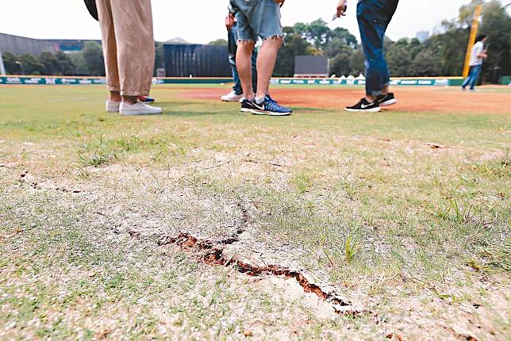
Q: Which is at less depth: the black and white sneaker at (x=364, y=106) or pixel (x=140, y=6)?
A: pixel (x=140, y=6)
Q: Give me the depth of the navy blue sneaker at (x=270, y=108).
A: roughly 7.8 feet
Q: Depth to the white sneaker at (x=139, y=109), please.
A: roughly 7.7 feet
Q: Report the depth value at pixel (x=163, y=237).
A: roughly 3.0 feet
